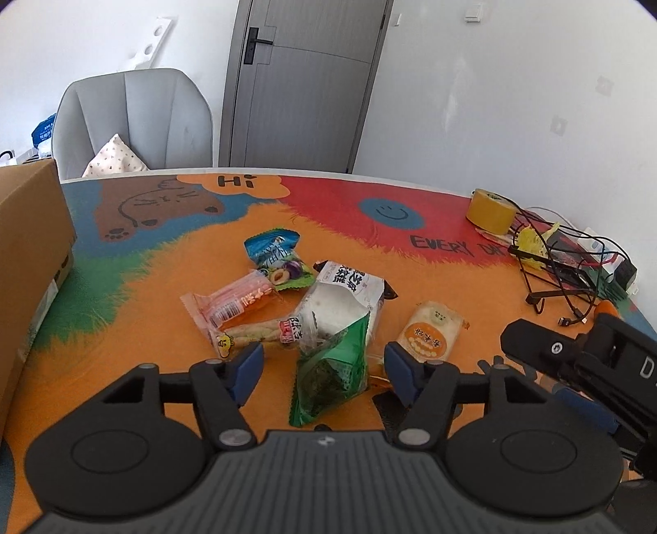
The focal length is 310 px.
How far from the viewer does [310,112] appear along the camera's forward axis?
1.632 metres

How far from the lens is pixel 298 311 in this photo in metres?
0.183

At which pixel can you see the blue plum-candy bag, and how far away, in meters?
[275,259], 0.232 meters

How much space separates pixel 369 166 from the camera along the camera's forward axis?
5.546 feet

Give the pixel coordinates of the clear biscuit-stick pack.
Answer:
(255, 331)

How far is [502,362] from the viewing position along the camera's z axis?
21.7cm

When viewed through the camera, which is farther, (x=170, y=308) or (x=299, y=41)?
(x=299, y=41)

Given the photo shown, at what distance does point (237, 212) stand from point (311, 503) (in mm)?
317

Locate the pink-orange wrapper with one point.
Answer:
(230, 304)

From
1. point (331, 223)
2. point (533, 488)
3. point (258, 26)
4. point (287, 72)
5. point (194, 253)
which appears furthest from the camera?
point (287, 72)

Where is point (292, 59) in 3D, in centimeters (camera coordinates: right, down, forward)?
(-18.0, -120.3, 139.0)

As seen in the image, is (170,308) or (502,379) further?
(170,308)

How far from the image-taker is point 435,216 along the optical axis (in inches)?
16.80

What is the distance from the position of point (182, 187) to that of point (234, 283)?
0.752ft

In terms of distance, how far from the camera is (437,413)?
68 millimetres

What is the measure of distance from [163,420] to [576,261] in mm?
574

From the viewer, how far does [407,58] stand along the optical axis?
1209mm

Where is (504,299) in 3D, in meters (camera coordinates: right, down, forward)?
(0.195, 0.026, 0.291)

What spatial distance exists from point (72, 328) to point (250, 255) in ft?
0.510

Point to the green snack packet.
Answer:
[335,370]

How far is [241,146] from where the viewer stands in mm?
1659

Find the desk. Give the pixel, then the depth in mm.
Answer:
(452,279), 299 mm
